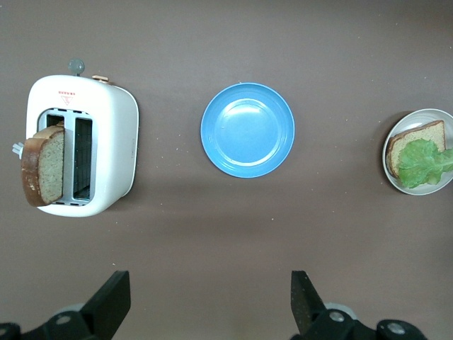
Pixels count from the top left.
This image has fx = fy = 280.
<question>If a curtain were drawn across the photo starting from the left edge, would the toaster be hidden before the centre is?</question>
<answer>yes</answer>
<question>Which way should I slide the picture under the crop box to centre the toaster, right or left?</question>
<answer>right</answer>
